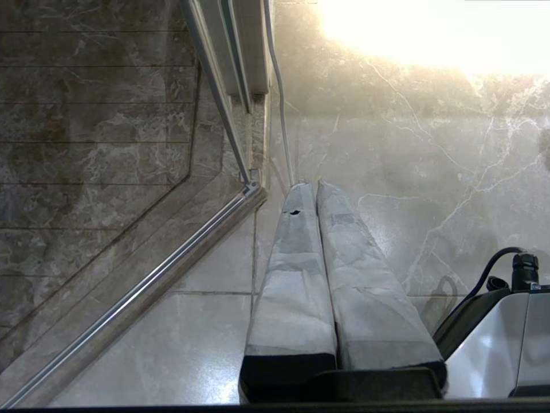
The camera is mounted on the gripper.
- Is it more than 1400 mm from the camera to the spot at pixel (296, 157)?
- no
- how far away is the spot at pixel (166, 263) from the camera in this shot
- 499 mm
- How far apart are the spot at pixel (488, 89) and the spot at pixel (266, 193) in real space, point to point?
- 384 mm
- How distant is the spot at pixel (218, 326) from the spot at pixel (251, 167)?
- 228 mm
- What is the depth value of the spot at pixel (251, 167)?
- 541 mm
- Find the depth of the spot at pixel (266, 193).
- 551 mm
- What is the distance between the camera and the spot at pixel (488, 89)?
- 574 mm
- Please report the distance between the lens and the spot at pixel (57, 274).
- 505 mm
